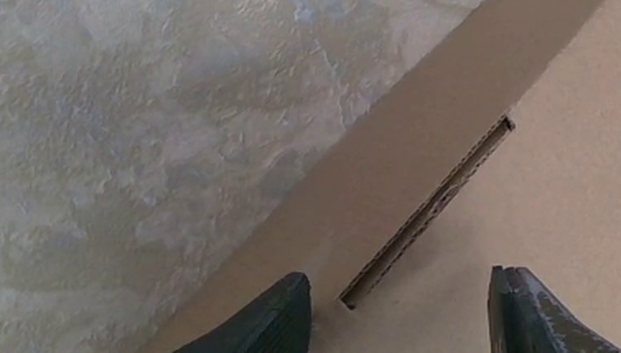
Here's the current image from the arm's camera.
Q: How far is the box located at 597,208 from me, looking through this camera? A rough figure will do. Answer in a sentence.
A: The distance from the camera to the box located at 597,208 is 18 centimetres.
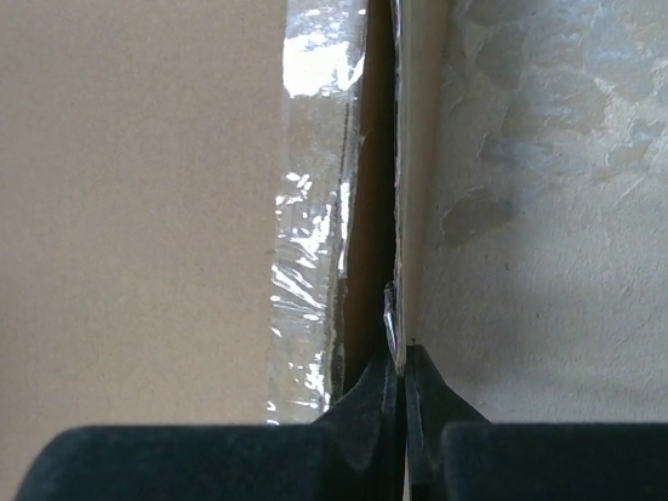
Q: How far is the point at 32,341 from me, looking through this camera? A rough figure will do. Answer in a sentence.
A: The distance from the camera to the point at 32,341 is 22 centimetres.
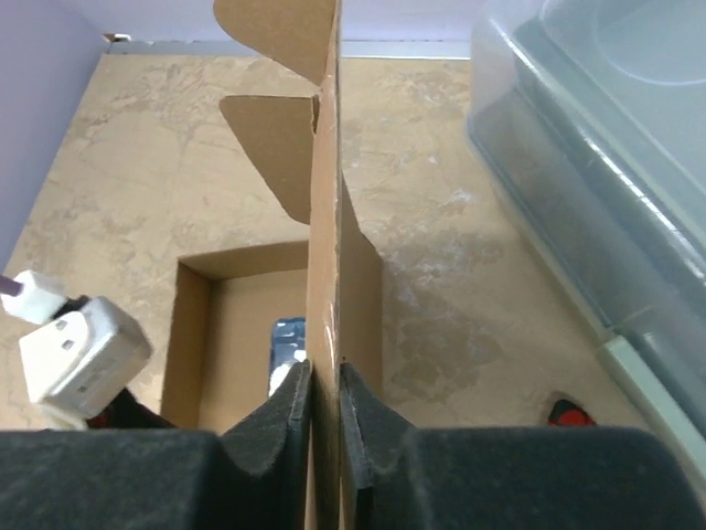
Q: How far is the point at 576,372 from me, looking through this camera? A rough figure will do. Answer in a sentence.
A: The distance from the camera to the point at 576,372 is 36 centimetres.
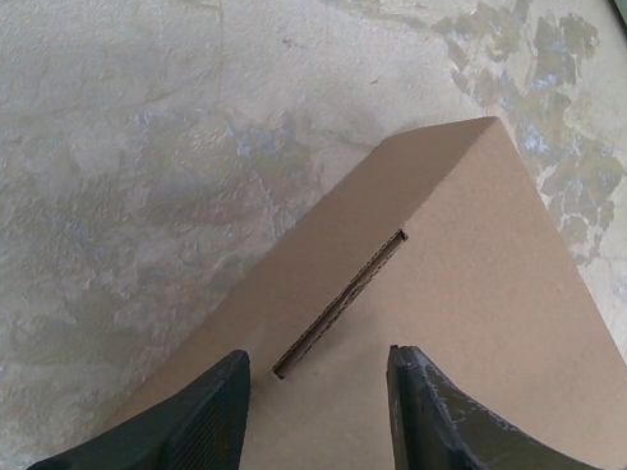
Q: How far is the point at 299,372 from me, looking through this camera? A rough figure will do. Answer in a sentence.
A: The distance from the camera to the point at 299,372 is 15 centimetres.
